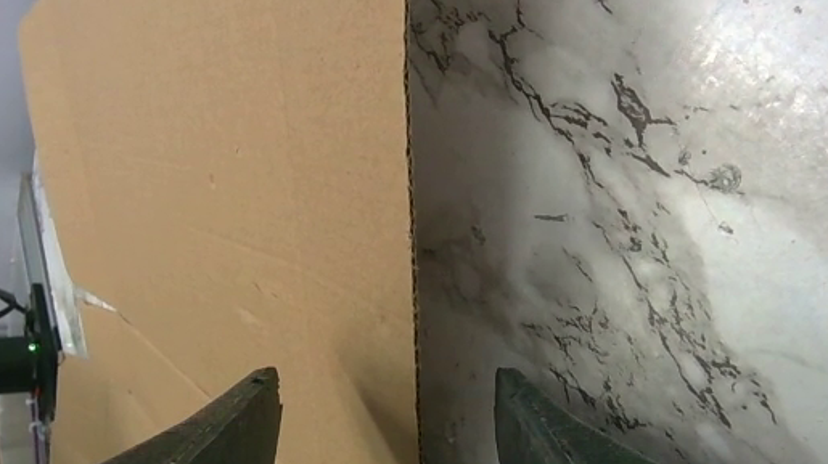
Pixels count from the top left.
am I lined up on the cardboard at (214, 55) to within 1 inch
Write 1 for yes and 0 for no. 0
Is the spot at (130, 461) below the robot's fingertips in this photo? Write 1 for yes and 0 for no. 1.
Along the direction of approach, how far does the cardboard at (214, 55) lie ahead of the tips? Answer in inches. The cardboard at (214, 55) is 4.2 inches ahead.
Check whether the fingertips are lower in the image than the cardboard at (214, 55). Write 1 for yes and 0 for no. 1.
